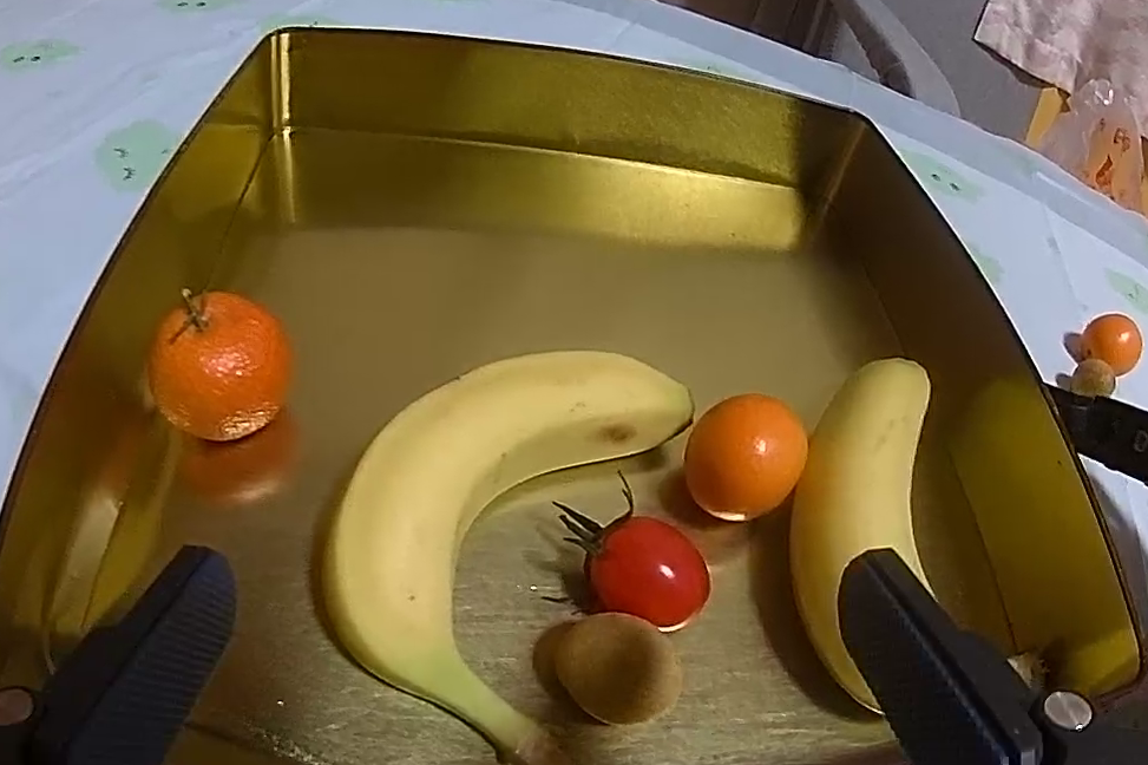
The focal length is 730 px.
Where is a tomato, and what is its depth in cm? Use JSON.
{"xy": [649, 573], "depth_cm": 16.8}
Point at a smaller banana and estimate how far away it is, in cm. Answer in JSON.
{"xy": [850, 496], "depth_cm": 18.3}
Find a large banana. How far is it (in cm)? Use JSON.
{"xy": [425, 520], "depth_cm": 16.2}
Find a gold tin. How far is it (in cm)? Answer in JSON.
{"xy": [543, 83], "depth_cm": 30.4}
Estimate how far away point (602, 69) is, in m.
0.300
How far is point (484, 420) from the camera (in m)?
0.182
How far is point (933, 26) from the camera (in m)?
0.916
